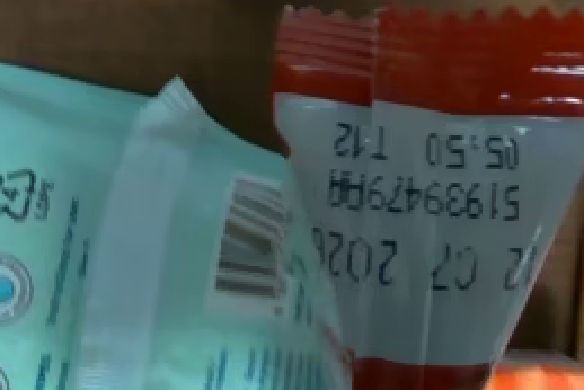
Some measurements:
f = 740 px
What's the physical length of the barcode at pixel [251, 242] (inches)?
0.9 inches.
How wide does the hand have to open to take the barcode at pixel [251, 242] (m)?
The barcode at pixel [251, 242]: about 0.011 metres.
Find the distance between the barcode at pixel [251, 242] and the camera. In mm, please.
139 millimetres, roughly.
